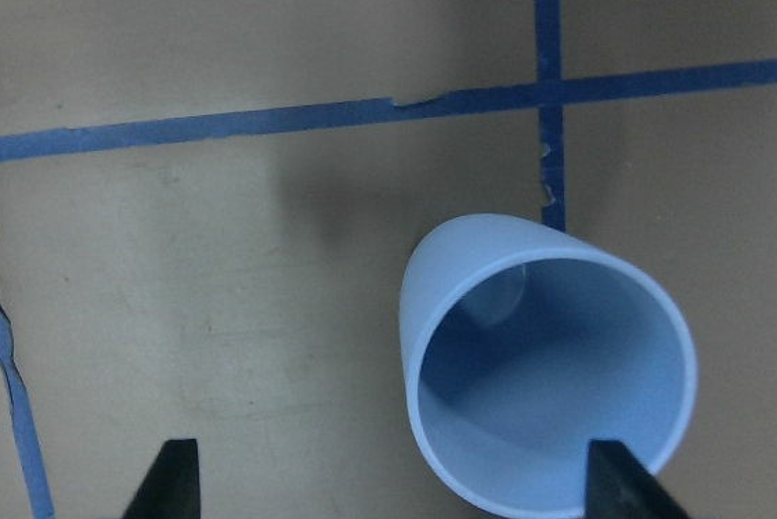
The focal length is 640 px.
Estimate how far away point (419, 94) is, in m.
0.26
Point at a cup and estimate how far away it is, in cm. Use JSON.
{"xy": [545, 346], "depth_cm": 25.2}
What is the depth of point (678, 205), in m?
0.27
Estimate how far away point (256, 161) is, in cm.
26.2
